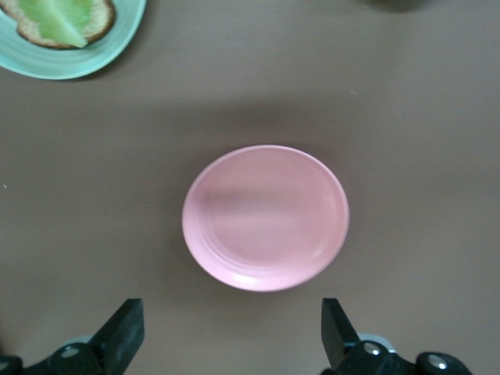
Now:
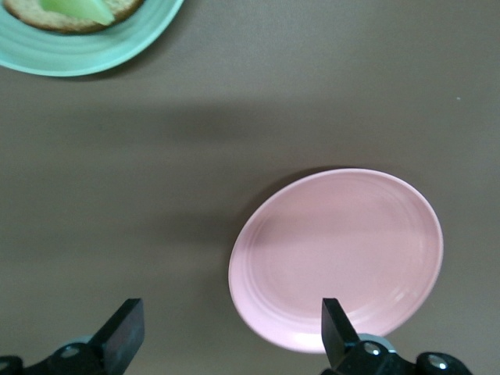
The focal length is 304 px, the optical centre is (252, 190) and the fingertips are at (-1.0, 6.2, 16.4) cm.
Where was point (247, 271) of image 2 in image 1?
[199, 226]
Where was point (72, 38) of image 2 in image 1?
[64, 52]
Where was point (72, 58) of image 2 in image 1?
[64, 66]
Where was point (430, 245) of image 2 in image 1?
[335, 209]
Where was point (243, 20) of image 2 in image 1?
[185, 37]
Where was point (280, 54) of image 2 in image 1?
[215, 61]
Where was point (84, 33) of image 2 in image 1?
[72, 49]
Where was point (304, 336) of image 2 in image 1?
[247, 278]
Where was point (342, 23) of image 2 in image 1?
[260, 37]
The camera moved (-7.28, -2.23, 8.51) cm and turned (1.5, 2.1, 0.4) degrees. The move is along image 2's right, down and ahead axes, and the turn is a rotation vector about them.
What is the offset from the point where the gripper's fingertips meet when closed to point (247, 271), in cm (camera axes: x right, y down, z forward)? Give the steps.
Same point in image 1: (199, 226)
Lens distortion: small
With the camera's turn undone = (199, 226) rotated by (-1.5, -2.1, -0.4) degrees = (188, 235)
Disparity in x = 188 - 247 = -59 px
Pixels from centre = 188 - 252 = -64 px
Depth = (focal length * move right - pixels from centre * move ahead) / disparity = (304 * (-7.28) - (-64) * 8.51) / (-59) = (-2213.12 - (-544.64)) / (-59) = -1668.48 / (-59) = 28.3 cm
Right of the camera = (x - centre x) * depth / focal length = (247 - 252) * 28.3 / 304 = -0.5 cm
Down from the camera = (y - centre y) * depth / focal length = (271 - 190) * 28.3 / 304 = 7.5 cm
From the fingertips = (right, down, depth) - fingertips = (-0.5, 7.5, 28.3) - (-1.0, 6.2, 16.4) = (0.5, 1.3, 11.9) cm
Between the fingers? no
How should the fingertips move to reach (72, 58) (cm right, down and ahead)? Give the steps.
Same point in image 1: (64, 66)
Lens distortion: small
With the camera's turn undone = (64, 66) rotated by (-1.5, -2.1, -0.4) degrees = (49, 74)
Disparity in x = 49 - 72 = -23 px
Pixels from centre = 49 - 252 = -203 px
Depth = (focal length * move right - pixels from centre * move ahead) / disparity = (304 * (-7.28) - (-203) * 8.51) / (-23) = (-2213.12 - (-1727.53)) / (-23) = -485.59 / (-23) = 21.1 cm
Right of the camera: about -12.7 cm
Down from the camera: about -9.3 cm
From the fingertips = (right, down, depth) - fingertips = (-12.7, -9.3, 21.1) - (-1.0, 6.2, 16.4) = (-11.7, -15.5, 4.7) cm
Between the fingers? no
